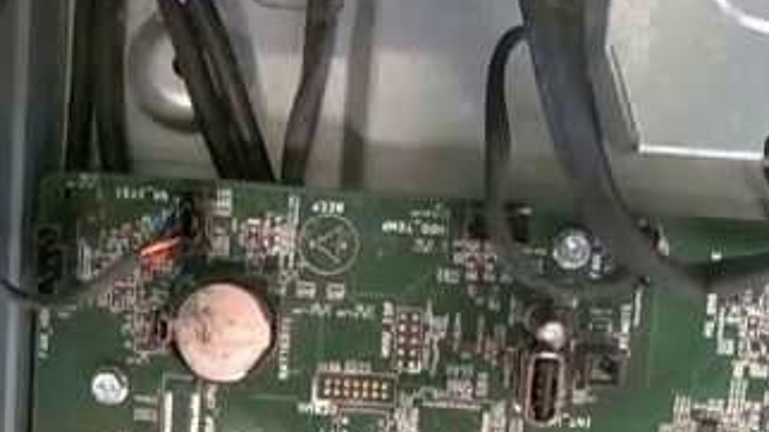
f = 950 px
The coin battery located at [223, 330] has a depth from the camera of 19.4 centimetres.
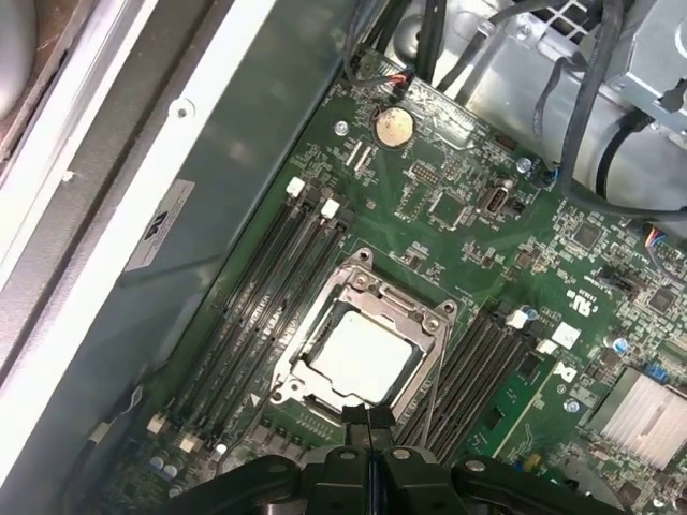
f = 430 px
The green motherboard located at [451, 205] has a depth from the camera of 23.5 centimetres.
